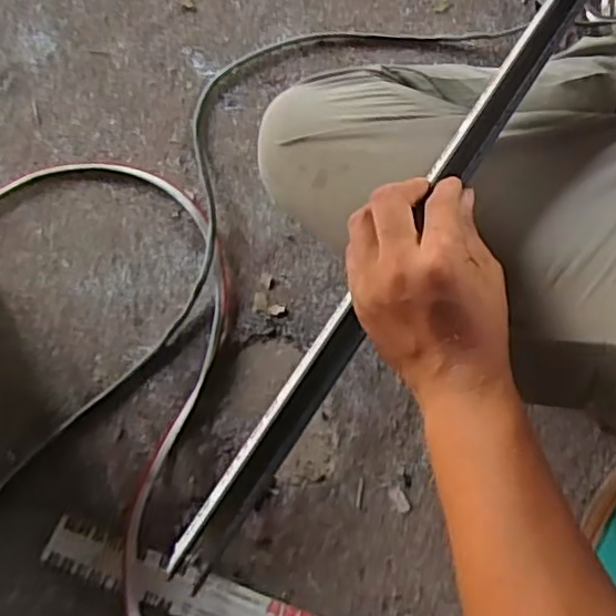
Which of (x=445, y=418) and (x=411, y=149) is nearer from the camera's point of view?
(x=445, y=418)

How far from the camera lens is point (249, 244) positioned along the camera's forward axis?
0.811 meters

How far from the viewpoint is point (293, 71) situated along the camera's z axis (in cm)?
81.3

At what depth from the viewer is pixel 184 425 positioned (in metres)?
0.812

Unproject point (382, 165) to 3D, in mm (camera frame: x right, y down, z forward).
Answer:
(58, -110, 517)

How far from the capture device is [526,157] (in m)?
0.489

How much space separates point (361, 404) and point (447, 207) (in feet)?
1.330

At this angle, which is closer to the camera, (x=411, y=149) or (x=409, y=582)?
(x=411, y=149)

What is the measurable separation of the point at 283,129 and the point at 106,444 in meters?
0.421

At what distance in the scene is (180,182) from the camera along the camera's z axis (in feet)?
2.721

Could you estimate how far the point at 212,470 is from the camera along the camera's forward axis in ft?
2.637

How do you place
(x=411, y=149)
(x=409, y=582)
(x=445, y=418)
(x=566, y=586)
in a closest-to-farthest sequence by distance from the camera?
(x=566, y=586) → (x=445, y=418) → (x=411, y=149) → (x=409, y=582)

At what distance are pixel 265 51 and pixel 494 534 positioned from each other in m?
0.643

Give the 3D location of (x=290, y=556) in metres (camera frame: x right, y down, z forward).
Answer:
(-0.009, 0.240, 0.781)

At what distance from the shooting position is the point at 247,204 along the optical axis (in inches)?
32.22

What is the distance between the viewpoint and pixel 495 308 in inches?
15.80

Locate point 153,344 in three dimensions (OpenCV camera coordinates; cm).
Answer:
(-16.2, 3.0, 81.7)

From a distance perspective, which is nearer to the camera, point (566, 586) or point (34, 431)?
point (566, 586)

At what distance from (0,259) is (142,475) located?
295 millimetres

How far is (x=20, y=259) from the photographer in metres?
0.856

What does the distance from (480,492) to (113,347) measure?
54.5 cm

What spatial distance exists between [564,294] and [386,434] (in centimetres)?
36.7

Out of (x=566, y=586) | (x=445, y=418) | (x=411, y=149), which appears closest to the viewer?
(x=566, y=586)
